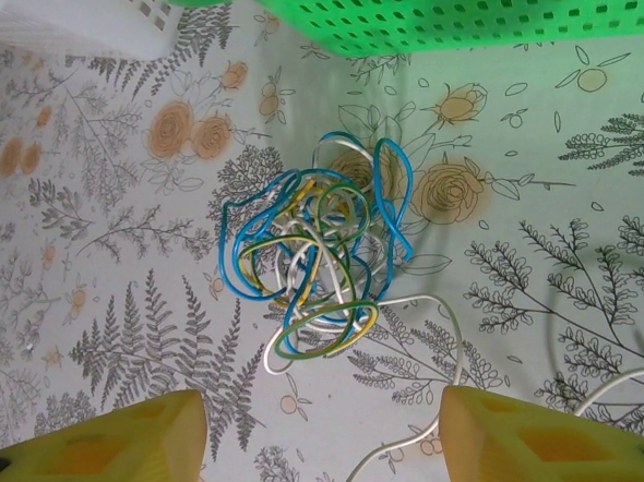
Scanning the photo from its right edge to its left, does the centre come before or after the white basket at pixel (94, 21)? Answer in JSON.
=> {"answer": "before"}
If something struck the white basket at pixel (94, 21) on its right as seen in the photo, would the white basket at pixel (94, 21) move toward the edge or the middle of the frame? Answer in JSON.
=> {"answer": "the edge"}
